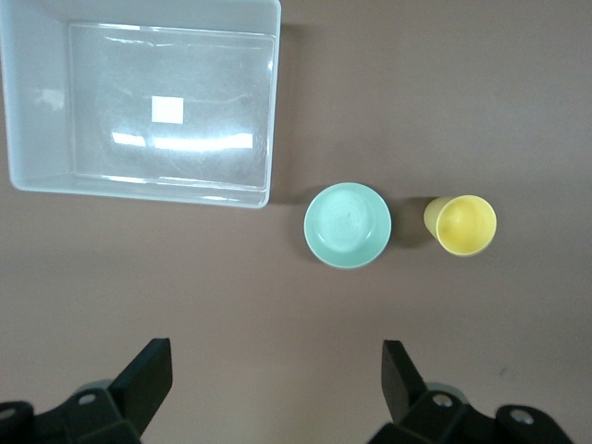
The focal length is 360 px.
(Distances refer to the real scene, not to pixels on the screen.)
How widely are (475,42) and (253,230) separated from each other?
0.408 meters

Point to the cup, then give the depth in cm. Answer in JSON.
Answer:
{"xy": [462, 224], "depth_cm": 50.2}

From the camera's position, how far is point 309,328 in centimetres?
56.5

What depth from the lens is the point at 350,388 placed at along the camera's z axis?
581mm

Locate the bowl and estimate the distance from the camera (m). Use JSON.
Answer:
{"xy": [349, 224], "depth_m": 0.533}

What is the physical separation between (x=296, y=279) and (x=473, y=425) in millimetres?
456

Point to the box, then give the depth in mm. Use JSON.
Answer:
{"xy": [214, 93], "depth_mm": 506}

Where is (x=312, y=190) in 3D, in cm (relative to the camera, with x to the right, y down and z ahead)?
(2.0, -5.3, 52.8)

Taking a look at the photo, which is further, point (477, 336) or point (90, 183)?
point (477, 336)

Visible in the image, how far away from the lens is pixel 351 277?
1.802 feet

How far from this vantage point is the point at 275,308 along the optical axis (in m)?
0.560

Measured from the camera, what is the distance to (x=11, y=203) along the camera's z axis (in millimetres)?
539

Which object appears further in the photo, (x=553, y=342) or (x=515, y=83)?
(x=553, y=342)

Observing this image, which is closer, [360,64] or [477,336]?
[360,64]

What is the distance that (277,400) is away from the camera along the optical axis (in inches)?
23.13

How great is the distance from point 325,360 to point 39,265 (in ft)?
1.555

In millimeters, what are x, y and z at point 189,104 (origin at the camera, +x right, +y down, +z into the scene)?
(-157, -174, 509)

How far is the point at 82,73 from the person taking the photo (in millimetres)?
505

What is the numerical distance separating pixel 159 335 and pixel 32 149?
321mm

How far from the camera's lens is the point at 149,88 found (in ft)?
1.663
